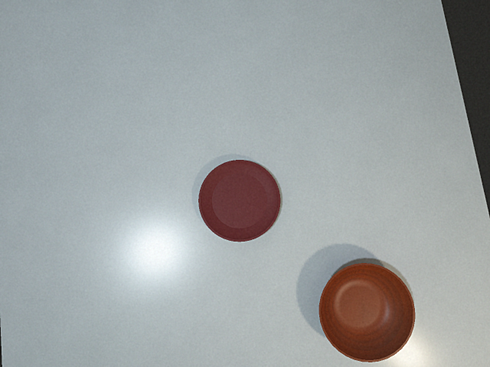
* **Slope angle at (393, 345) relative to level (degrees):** 56
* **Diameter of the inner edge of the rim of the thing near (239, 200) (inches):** 5.1
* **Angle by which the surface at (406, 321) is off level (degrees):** 56
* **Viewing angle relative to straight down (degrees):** 6
